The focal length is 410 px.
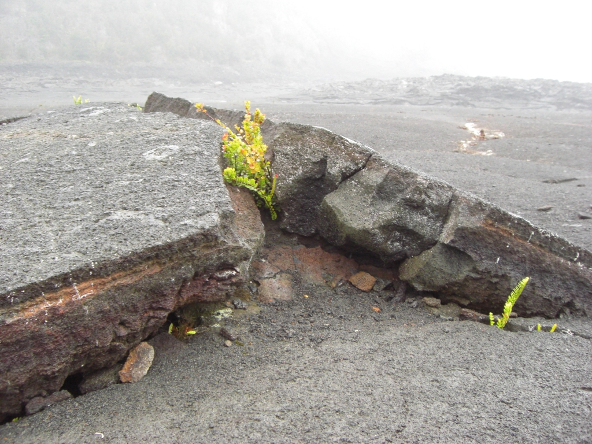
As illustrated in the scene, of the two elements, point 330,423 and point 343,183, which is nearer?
point 330,423

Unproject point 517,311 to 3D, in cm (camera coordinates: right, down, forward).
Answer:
(145, 59, 270)

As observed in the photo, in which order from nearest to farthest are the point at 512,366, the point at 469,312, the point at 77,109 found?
1. the point at 512,366
2. the point at 469,312
3. the point at 77,109

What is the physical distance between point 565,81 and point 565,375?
24082mm

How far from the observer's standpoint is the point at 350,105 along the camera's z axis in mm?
15758

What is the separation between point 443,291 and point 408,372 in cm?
84

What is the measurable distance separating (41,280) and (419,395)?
169 cm

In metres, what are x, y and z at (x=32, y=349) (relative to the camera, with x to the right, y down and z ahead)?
(-1.06, 0.51, 1.65)

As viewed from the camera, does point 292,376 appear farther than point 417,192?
No

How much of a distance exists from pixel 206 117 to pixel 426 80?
20.6 m

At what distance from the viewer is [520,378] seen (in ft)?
6.63

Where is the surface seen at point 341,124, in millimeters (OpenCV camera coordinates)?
(1146, -2475, 10359)

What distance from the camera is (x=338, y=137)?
9.62 feet

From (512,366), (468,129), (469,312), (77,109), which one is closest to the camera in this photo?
(512,366)

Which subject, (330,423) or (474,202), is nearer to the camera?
(330,423)

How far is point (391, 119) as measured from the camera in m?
12.0

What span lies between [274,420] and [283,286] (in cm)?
107

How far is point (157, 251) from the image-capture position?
188cm

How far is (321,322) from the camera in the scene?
244cm

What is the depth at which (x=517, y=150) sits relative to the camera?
28.7 feet

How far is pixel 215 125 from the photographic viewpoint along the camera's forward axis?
3.09m

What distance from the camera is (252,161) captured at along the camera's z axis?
8.62ft

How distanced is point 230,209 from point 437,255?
1.39 meters
